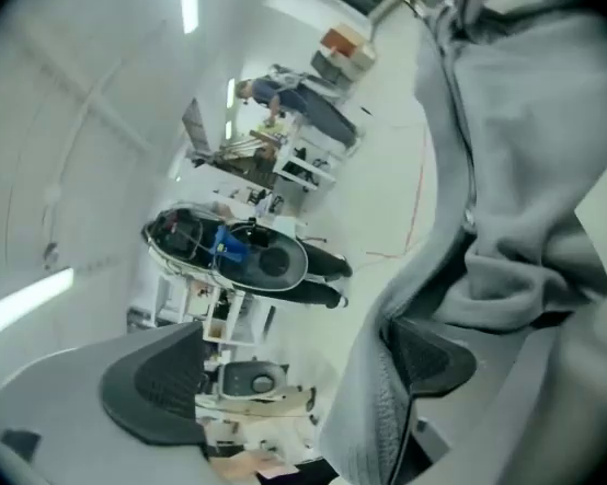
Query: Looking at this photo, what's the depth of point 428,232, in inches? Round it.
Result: Approx. 36 inches
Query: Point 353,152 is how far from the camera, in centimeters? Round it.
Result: Approx. 195 centimeters
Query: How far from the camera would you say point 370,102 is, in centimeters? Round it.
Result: Approx. 186 centimeters
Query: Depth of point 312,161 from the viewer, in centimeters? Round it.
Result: Approx. 291 centimeters
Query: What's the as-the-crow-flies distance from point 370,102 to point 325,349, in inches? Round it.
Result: Approx. 123 inches
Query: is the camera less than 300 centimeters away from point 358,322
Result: Yes
